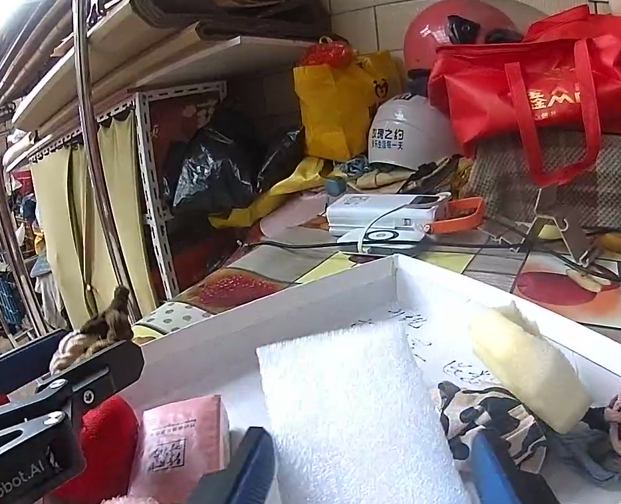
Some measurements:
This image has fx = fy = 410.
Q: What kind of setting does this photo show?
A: A cluttered indoor storage area
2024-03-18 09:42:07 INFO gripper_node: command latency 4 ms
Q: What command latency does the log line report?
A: 4 ms
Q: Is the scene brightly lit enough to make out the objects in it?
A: Yes, the lighting is bright enough to see most objects clearly.
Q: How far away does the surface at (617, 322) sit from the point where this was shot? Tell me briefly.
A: About 9.8 inches from the camera.
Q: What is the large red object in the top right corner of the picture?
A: A red bag with handles
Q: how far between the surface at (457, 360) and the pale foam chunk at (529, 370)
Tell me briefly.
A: Just about 4.3 inches.
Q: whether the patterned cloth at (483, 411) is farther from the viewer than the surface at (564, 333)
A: no
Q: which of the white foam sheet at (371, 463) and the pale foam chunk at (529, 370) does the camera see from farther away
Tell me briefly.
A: The pale foam chunk, by depth.
